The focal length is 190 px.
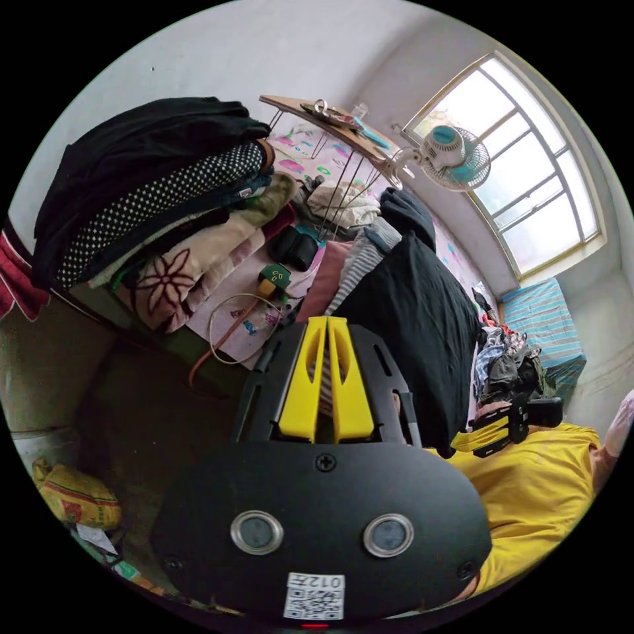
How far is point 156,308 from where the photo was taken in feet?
1.043

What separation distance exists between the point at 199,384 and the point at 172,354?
4.83 inches

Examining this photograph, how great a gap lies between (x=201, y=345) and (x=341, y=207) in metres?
0.859

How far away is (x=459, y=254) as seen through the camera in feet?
6.681

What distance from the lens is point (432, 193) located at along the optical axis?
1.976 m

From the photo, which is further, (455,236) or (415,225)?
(455,236)

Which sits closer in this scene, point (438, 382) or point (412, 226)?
point (438, 382)

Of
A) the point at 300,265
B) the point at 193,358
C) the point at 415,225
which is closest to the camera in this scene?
the point at 193,358

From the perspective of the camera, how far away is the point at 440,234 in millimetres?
1911

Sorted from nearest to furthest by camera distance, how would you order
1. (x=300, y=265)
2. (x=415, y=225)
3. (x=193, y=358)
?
(x=193, y=358) < (x=300, y=265) < (x=415, y=225)

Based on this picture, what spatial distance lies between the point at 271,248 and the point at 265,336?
35.5 cm

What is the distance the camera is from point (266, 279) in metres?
0.603

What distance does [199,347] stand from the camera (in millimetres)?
486

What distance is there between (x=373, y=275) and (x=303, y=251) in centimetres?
54.2

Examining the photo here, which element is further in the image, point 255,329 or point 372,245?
point 255,329

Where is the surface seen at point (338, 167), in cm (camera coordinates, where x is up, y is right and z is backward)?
(132.5, 15.3, -124.6)

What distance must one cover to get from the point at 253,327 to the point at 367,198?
957 mm

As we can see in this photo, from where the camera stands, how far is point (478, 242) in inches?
82.88

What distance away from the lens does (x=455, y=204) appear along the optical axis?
75.53 inches

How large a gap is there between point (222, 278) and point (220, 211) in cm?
22.3

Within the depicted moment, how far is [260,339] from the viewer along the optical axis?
1.867ft

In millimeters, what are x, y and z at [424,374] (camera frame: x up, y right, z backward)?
(-73, 148, -232)

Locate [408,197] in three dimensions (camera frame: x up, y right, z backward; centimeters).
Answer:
(102.6, 72.3, -121.4)
